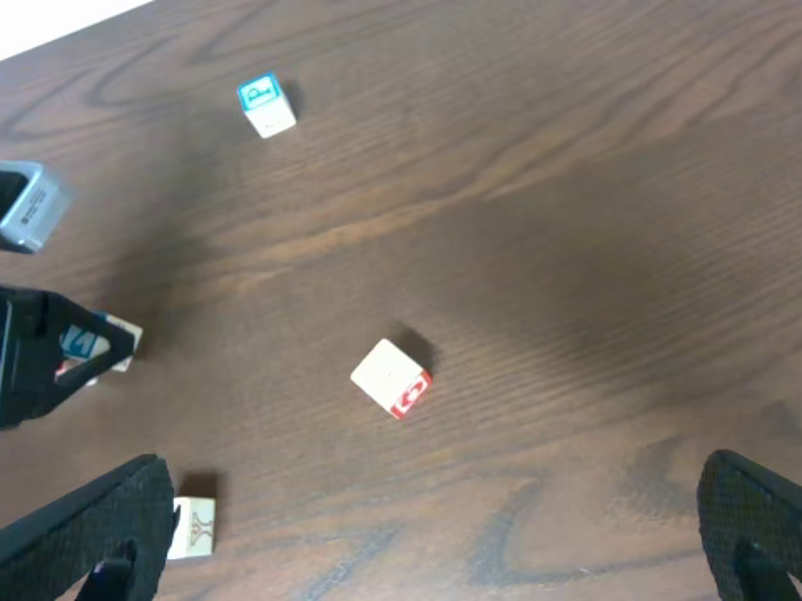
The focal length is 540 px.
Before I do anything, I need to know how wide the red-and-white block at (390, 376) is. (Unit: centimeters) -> 3.8 cm
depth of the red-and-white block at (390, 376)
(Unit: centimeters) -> 30.0 cm
